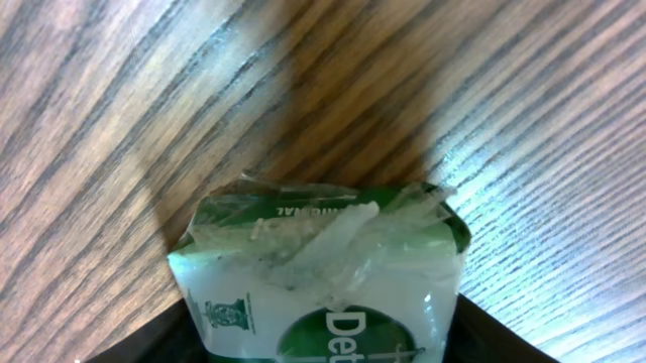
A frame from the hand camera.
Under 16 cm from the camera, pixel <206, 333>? Yes.
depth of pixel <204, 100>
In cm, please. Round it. Around 7 cm.
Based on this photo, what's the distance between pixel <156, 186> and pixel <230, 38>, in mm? Around 40 mm.
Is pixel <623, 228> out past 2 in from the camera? Yes.
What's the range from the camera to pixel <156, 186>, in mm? Around 79 mm.
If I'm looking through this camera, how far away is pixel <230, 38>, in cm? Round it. Around 6 cm.
